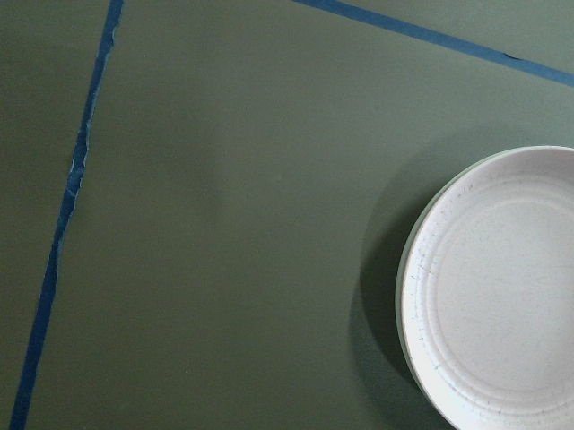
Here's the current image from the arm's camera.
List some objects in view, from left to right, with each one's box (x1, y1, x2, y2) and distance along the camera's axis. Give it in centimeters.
1. blue tape: [9, 0, 123, 430], 28.7 cm
2. blue tape: [293, 0, 574, 87], 33.2 cm
3. white plate: [396, 146, 574, 430], 32.6 cm

